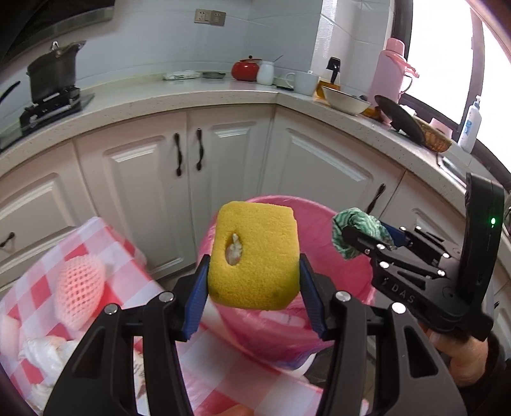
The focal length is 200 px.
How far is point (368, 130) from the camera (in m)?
0.37
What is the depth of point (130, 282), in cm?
24.3
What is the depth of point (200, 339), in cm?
20.5
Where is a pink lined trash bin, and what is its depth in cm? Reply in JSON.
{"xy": [323, 221], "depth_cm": 33.7}
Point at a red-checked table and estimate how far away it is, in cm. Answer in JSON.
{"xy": [121, 256], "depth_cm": 27.2}
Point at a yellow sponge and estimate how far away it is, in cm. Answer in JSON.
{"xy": [255, 256], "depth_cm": 11.1}
